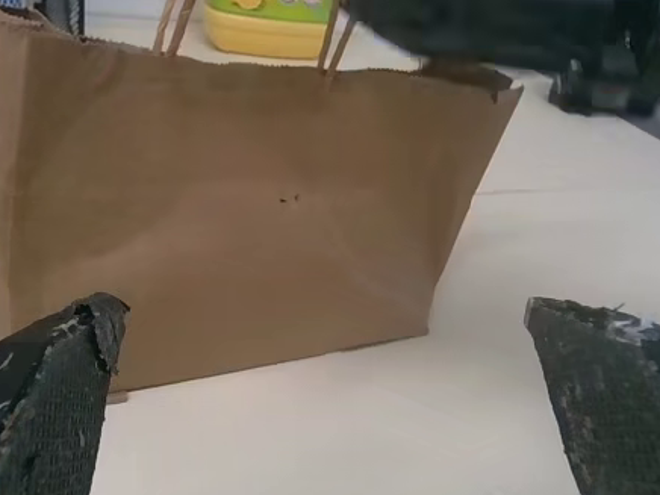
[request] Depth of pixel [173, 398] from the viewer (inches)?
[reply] 9.7 inches
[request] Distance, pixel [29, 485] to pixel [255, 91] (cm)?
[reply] 17.7 centimeters
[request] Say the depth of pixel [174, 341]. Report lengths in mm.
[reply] 242 millimeters
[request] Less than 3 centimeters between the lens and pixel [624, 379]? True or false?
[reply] False
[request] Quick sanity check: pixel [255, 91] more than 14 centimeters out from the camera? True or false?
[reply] True
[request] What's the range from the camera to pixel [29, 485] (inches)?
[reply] 2.4 inches
